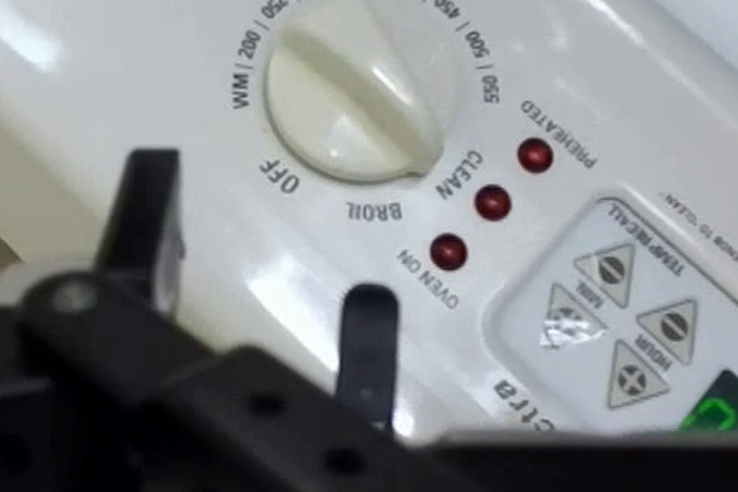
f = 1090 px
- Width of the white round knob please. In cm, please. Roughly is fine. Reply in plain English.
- 4 centimeters wide.
